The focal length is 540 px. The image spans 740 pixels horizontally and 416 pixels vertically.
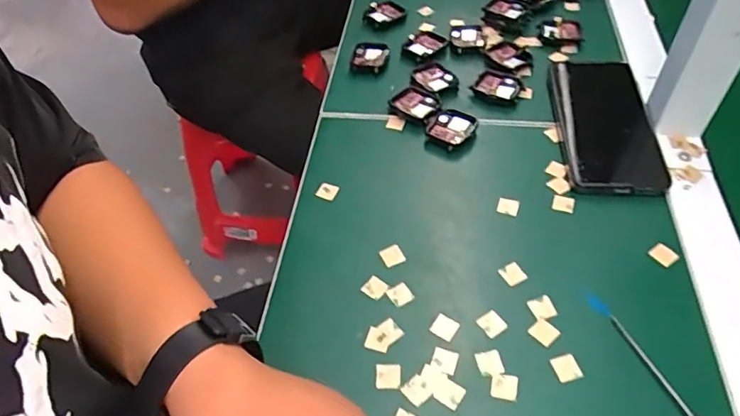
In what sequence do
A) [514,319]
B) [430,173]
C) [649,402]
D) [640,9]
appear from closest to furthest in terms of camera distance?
1. [649,402]
2. [514,319]
3. [430,173]
4. [640,9]

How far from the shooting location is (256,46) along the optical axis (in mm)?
832

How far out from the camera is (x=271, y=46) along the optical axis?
0.84 m

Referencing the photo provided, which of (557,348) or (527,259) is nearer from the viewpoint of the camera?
(557,348)

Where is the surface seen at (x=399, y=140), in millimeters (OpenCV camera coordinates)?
(27, -63, 498)

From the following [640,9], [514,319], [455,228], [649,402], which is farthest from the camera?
[640,9]

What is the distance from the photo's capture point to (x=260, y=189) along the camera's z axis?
1.45 metres

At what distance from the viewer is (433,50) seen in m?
0.57

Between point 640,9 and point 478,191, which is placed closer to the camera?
point 478,191

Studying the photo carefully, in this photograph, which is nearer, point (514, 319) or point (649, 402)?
point (649, 402)

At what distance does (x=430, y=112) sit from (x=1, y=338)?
1.248 ft

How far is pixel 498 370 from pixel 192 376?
18.8 cm

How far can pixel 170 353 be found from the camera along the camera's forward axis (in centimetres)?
29.0

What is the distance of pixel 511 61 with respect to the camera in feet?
1.81

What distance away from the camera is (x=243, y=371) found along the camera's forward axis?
26.8 cm

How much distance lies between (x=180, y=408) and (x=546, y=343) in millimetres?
230

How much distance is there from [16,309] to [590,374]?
1.043 ft

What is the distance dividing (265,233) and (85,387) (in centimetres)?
93.3

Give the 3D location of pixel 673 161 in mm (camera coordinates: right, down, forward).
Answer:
(259, -40, 460)

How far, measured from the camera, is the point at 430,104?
51.3cm

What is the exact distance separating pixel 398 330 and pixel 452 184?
14.7 cm

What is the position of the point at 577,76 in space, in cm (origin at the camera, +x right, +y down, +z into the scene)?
(20.5, -13.0, 53.1)

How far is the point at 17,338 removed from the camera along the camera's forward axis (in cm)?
23.0
